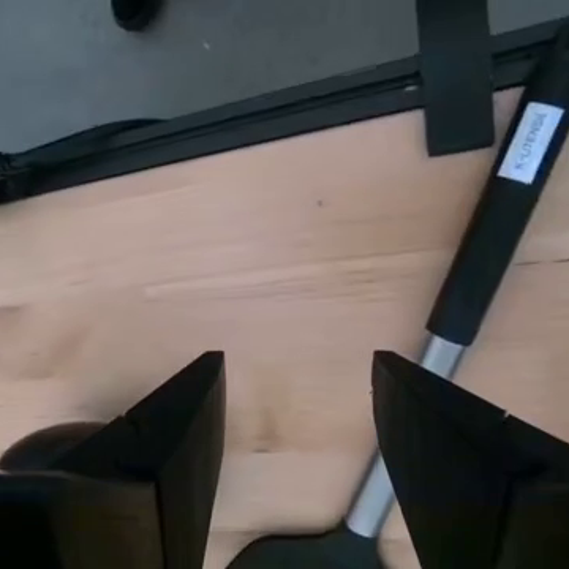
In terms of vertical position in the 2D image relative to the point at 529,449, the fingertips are further up.
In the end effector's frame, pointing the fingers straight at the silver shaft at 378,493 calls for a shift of 1.9in right and 4.7in down.
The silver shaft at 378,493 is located 6.5in from the end effector's fingertips.
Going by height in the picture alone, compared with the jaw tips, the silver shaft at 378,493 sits lower.
